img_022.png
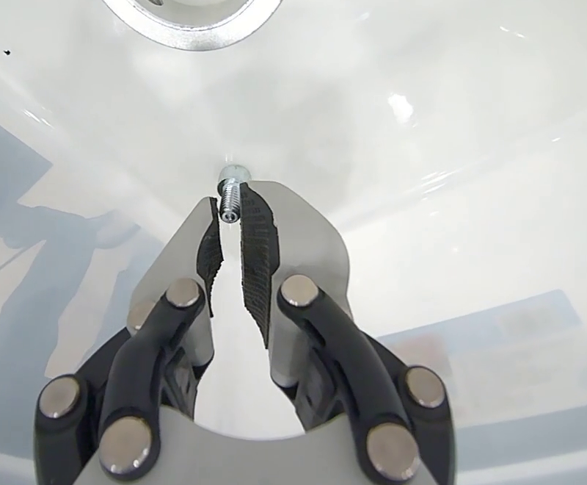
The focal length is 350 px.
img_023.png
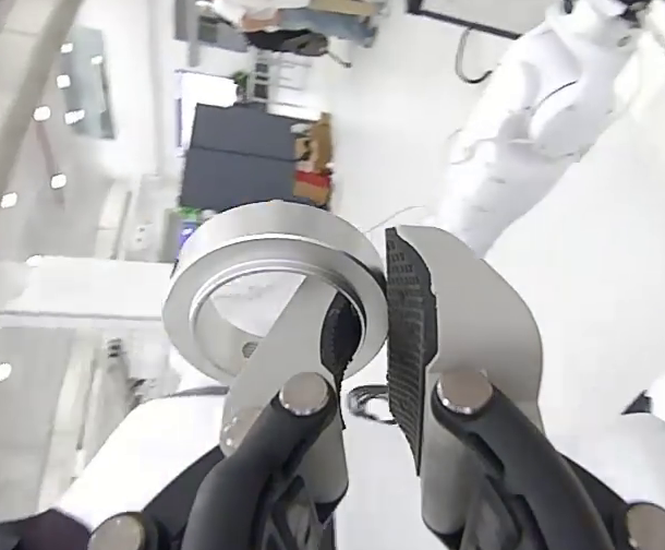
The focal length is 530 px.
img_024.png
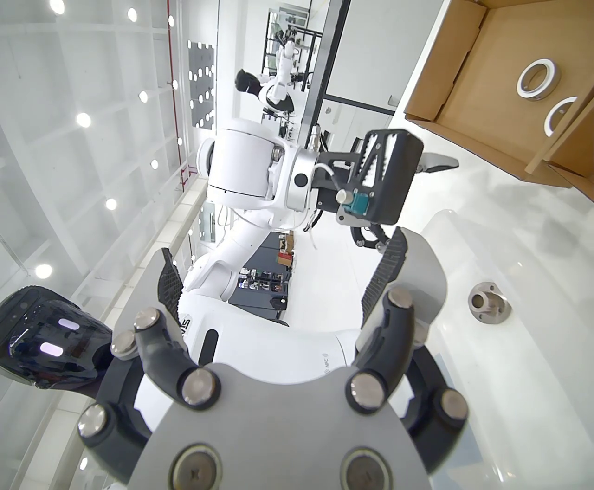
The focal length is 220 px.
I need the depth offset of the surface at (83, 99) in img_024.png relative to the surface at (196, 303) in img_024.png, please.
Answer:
313.1 centimetres
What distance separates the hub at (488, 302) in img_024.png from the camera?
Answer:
26.8 centimetres
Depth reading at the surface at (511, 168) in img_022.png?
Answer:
13.6 centimetres
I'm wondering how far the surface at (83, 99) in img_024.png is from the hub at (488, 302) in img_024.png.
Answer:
552.7 centimetres
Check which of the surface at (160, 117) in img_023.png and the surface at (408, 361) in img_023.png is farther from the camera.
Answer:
the surface at (160, 117) in img_023.png
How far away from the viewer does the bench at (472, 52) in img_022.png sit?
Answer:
10.0 centimetres
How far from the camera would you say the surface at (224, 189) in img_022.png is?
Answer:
12.5 centimetres
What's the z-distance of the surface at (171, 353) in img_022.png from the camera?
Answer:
7.6 centimetres
